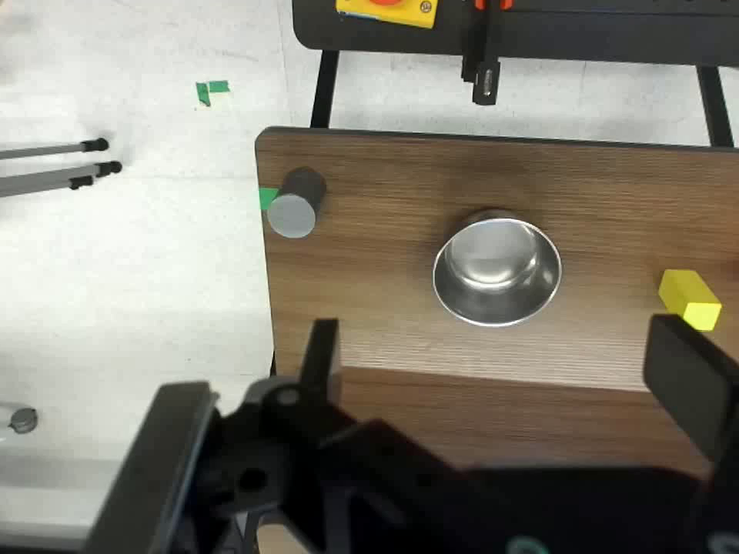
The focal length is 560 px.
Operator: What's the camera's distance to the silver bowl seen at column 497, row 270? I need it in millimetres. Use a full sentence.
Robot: Relative to the camera, the silver bowl seen at column 497, row 270 sits at a depth of 572 millimetres.
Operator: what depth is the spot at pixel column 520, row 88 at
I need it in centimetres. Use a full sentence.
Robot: In this image, the depth of the spot at pixel column 520, row 88 is roughly 114.5 centimetres.
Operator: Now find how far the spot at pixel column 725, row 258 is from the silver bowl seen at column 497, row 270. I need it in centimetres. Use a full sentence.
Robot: The vector from the silver bowl seen at column 497, row 270 to the spot at pixel column 725, row 258 has a length of 22.2 centimetres.
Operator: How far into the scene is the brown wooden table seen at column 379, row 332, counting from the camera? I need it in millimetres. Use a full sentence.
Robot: The brown wooden table seen at column 379, row 332 appears at a camera distance of 633 millimetres.
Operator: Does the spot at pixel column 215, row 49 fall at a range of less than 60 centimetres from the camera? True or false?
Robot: False
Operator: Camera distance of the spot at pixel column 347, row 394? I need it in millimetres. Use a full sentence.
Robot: Measured from the camera, the spot at pixel column 347, row 394 is 693 millimetres away.
